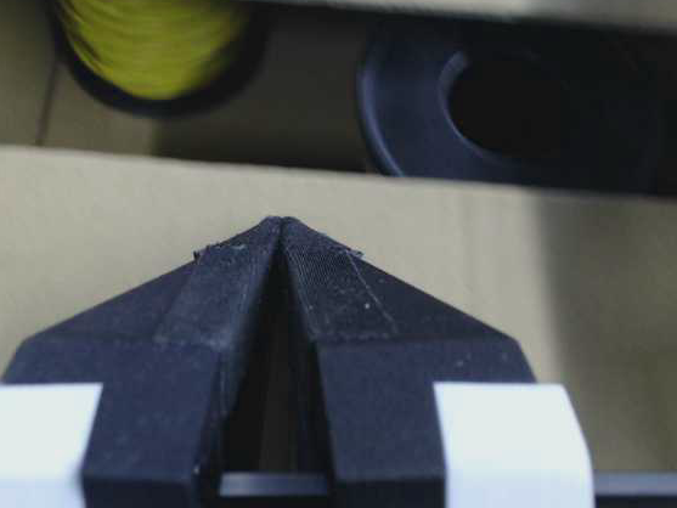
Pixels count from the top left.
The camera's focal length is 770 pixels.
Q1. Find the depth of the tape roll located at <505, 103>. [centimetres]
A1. 19.8 centimetres

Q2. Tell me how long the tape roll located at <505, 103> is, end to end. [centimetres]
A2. 7.3 centimetres

